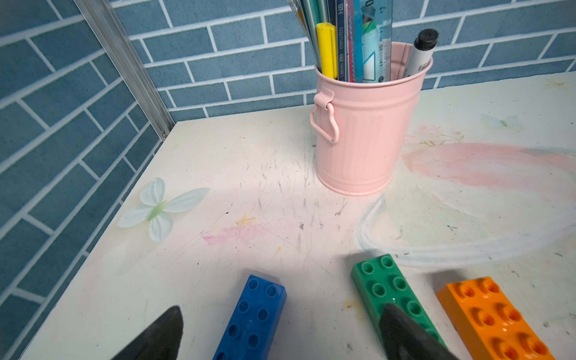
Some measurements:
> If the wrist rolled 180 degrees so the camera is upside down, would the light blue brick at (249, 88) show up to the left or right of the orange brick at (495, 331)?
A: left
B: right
B
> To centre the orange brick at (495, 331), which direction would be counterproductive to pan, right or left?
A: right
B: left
B
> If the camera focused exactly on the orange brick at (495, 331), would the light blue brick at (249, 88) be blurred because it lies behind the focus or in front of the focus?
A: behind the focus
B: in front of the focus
A
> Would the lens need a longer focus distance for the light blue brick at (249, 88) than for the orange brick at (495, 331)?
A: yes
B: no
A
